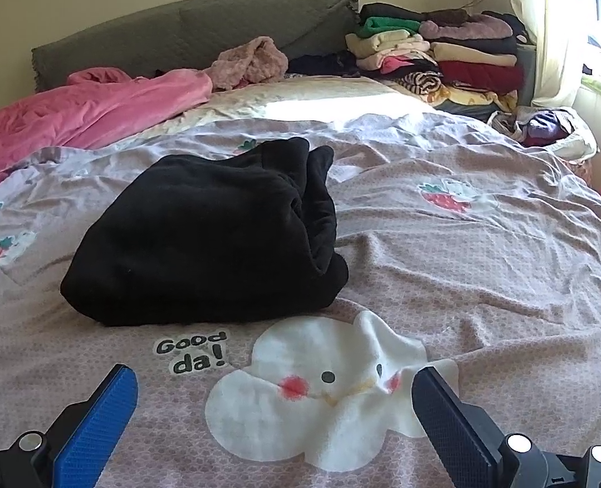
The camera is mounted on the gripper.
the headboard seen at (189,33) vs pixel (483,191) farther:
headboard seen at (189,33)
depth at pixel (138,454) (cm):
13.7
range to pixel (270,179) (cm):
25.1
